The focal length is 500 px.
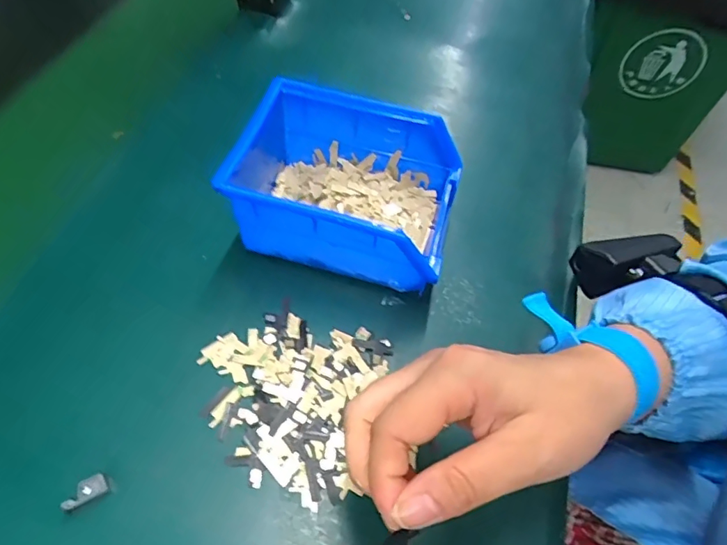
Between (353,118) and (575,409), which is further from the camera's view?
(353,118)

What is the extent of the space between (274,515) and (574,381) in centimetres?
16.2

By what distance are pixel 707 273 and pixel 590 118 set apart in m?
1.156

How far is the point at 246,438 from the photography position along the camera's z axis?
0.900ft

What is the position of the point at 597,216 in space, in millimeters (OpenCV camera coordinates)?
(673, -162, 1441)

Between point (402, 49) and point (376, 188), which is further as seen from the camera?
point (402, 49)

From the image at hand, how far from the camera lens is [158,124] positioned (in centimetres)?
40.6

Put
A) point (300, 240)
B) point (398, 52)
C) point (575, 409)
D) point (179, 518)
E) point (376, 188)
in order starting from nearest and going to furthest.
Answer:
point (575, 409), point (179, 518), point (300, 240), point (376, 188), point (398, 52)

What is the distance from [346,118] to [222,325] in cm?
16.2

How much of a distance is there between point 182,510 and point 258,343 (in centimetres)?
9.8

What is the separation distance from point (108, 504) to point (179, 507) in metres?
0.035

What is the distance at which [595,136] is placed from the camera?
4.442 feet

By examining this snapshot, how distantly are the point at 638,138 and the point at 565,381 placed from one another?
138.2 centimetres

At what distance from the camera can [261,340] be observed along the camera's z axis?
30.8 cm

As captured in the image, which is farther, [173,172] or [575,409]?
[173,172]

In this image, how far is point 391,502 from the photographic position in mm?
186

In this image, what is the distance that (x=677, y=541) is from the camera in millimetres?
286

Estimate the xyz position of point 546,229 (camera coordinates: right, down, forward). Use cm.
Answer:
(13.9, -3.3, 38.2)

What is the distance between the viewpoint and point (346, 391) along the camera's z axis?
0.289m

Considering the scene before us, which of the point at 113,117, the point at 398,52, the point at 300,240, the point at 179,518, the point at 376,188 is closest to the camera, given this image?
the point at 179,518

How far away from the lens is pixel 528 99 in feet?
1.483

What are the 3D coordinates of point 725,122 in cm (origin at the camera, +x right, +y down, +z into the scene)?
(88.3, -36.5, 122.6)

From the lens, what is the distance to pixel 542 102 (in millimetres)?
457
